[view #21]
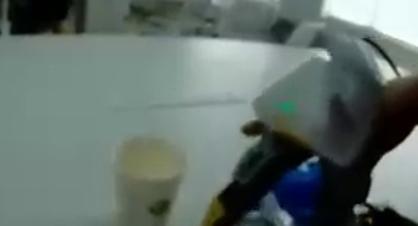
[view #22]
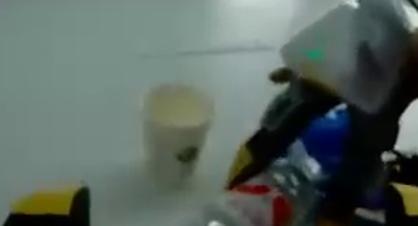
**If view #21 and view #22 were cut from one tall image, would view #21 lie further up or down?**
Up.

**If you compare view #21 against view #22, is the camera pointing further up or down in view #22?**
Down.

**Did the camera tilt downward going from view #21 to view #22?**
Yes.

